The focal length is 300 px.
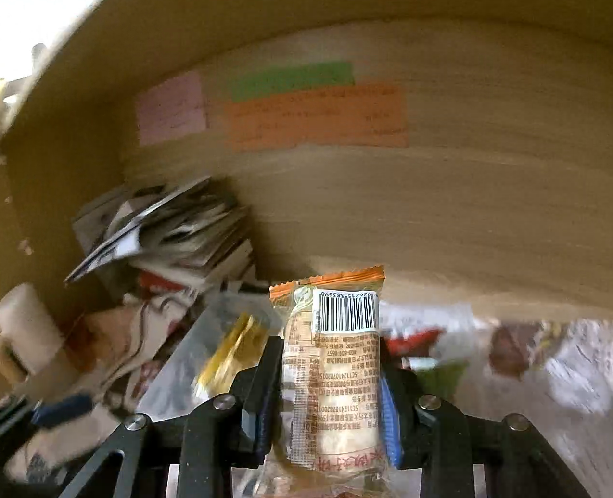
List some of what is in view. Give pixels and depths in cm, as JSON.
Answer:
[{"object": "biscuit packet", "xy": [332, 379], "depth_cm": 8.9}]

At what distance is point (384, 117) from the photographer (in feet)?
0.849

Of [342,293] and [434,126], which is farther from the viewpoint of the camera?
[434,126]

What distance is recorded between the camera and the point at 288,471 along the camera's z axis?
69 mm

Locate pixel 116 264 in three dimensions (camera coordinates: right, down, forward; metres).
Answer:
(-0.314, 0.019, 0.419)

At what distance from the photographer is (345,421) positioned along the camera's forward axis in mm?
77

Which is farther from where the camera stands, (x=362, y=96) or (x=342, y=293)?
(x=362, y=96)

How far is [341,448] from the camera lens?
0.072 meters

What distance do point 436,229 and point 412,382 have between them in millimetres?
242

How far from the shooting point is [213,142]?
13.64 inches

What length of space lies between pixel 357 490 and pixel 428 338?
0.533 ft

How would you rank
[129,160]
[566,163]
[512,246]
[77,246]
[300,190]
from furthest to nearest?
1. [129,160]
2. [77,246]
3. [300,190]
4. [512,246]
5. [566,163]

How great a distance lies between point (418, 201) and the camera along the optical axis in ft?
0.937

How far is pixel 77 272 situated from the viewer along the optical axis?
303 mm

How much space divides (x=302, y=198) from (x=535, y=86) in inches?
10.90

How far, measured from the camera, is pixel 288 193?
0.342 m

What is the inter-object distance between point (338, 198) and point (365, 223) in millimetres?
40

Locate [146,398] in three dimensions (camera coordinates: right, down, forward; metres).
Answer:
(-0.129, 0.115, 0.191)
